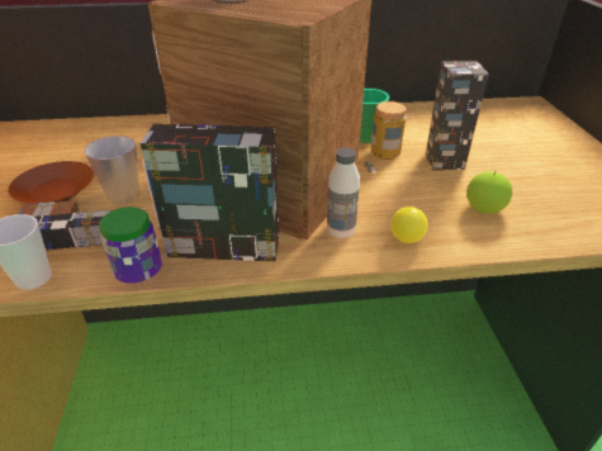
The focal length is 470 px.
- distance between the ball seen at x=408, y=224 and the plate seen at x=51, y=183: 68cm.
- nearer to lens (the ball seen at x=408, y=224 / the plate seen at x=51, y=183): The ball.
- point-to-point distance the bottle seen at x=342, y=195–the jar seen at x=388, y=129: 28cm.
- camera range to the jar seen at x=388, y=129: 95cm.
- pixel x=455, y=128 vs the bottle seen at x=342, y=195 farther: Pixel x=455, y=128.
